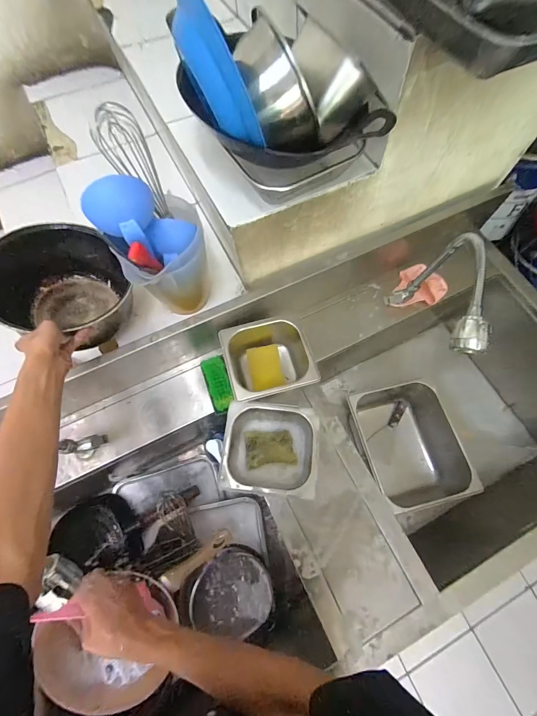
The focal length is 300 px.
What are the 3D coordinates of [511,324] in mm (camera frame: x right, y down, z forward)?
(738, -103, 918)

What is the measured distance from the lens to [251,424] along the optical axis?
642 mm

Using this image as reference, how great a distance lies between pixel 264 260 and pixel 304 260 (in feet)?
0.34

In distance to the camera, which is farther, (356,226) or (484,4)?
(356,226)

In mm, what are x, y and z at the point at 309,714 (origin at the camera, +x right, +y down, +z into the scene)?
(46, 395, 336)

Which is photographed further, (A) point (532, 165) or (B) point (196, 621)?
(A) point (532, 165)

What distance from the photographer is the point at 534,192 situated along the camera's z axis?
121.1cm

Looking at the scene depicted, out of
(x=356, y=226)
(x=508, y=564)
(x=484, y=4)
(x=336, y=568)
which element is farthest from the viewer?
(x=508, y=564)

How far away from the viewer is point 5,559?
0.856 feet

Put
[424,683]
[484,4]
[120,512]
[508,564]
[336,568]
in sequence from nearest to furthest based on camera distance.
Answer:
[484,4]
[336,568]
[120,512]
[424,683]
[508,564]

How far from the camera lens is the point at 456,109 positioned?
525mm

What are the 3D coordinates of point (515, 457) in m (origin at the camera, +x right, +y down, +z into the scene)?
(0.840, 0.338, 1.030)

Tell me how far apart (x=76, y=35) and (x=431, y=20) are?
118.7 centimetres

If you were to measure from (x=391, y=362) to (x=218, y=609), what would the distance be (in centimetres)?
88.6

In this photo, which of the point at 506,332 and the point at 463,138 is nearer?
the point at 463,138

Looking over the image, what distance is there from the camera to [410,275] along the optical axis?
78.5cm

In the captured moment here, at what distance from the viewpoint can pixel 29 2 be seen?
872 mm

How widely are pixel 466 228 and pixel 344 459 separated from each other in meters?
0.72

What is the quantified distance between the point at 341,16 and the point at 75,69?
1012mm

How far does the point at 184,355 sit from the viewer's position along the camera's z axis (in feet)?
2.37

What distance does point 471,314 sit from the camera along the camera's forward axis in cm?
45.5

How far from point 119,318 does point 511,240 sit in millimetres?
1635

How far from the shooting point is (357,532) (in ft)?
1.98
